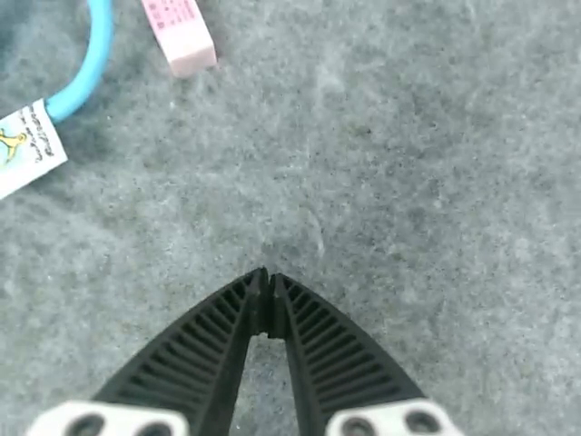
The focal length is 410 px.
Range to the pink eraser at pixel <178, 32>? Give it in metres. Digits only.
0.130
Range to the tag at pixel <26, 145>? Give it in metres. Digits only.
0.122
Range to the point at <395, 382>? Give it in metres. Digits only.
0.084
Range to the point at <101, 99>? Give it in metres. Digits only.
0.137
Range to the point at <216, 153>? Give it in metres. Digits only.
0.139
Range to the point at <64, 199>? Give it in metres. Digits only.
0.133
